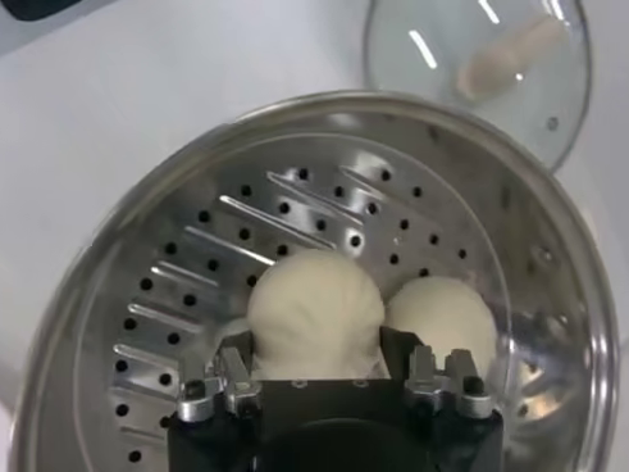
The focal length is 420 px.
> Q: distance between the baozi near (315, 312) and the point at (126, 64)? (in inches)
about 11 inches
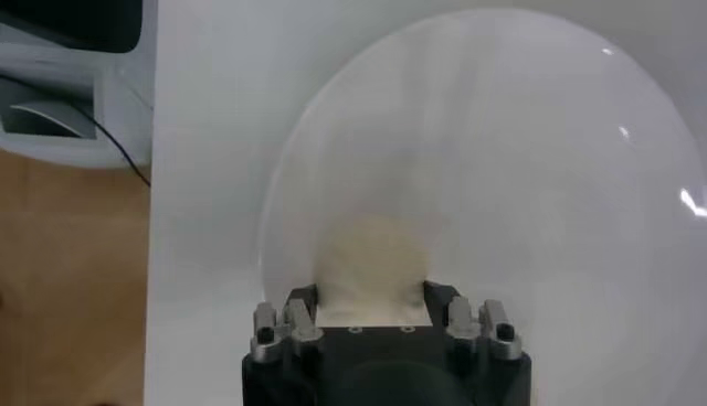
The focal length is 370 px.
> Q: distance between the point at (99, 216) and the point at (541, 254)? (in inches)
about 43 inches
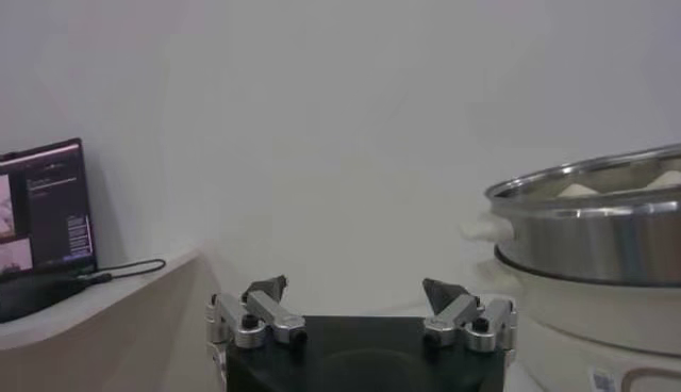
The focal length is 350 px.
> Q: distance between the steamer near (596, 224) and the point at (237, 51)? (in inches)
about 25 inches
